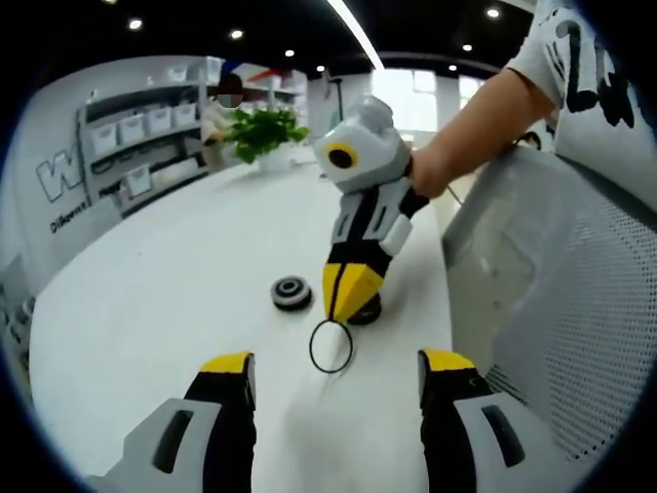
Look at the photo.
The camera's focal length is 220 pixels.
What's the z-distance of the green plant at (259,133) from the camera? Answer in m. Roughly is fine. The camera is 0.72 m from the green plant at (259,133).
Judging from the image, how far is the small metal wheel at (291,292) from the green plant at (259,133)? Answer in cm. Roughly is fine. Estimated: 75 cm.
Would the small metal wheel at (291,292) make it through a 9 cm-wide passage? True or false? True
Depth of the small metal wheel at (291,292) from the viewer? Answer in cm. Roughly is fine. That's 22 cm.
